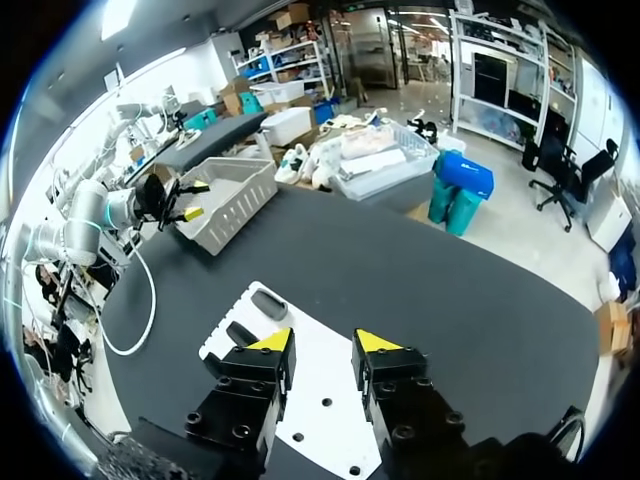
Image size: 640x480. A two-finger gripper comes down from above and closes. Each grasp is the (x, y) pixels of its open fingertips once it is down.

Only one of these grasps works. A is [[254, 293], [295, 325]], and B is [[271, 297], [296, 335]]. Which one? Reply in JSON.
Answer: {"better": "A", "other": "finger_hits_object"}

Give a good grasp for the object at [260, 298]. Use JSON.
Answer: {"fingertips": [[262, 322], [283, 295]]}

